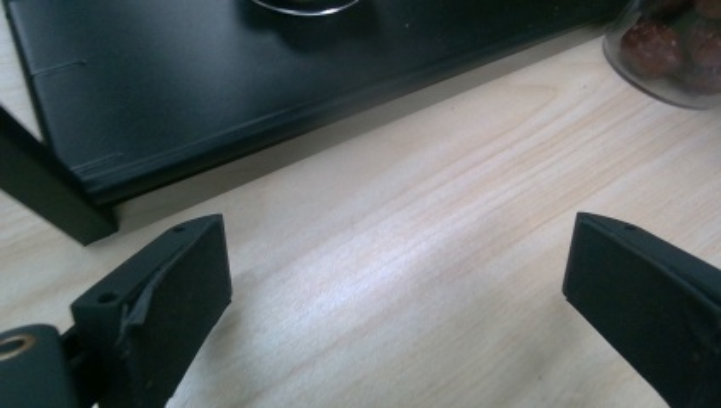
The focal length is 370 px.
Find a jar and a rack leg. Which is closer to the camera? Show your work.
Jar: pixel (672, 46), depth ~ 15.8 cm
Rack leg: pixel (43, 192), depth ~ 8.8 cm
Comparison: 8.8 < 15.8
Closer to the camera: rack leg
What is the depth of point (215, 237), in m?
0.082
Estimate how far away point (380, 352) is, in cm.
10.5
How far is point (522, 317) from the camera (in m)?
0.114
